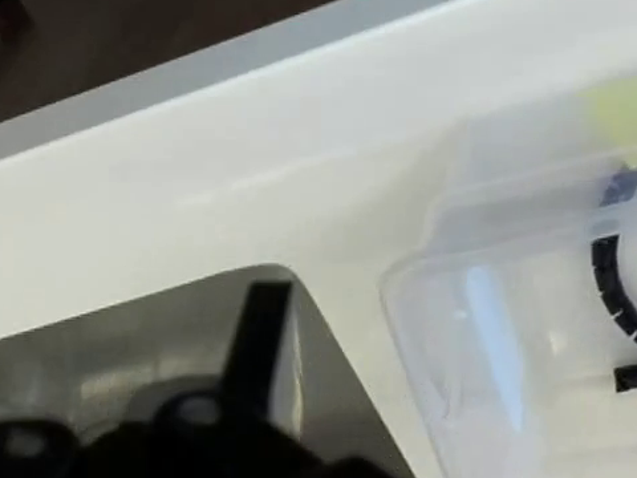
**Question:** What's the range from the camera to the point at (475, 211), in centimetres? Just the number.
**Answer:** 39.2

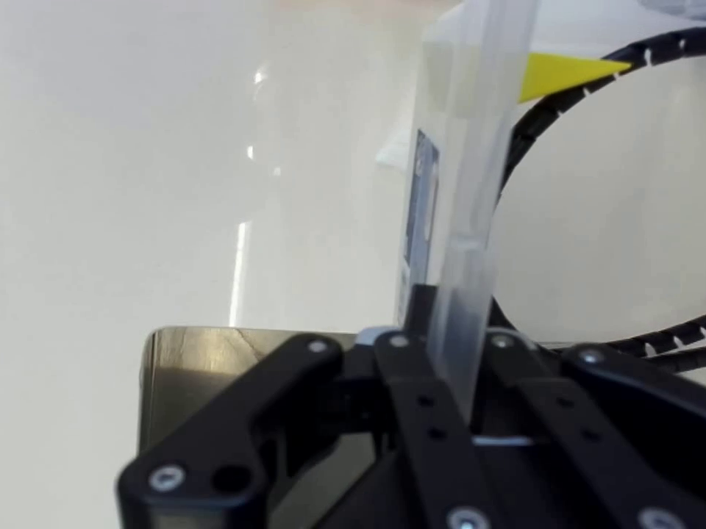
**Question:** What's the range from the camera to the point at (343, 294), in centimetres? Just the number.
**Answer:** 34.4

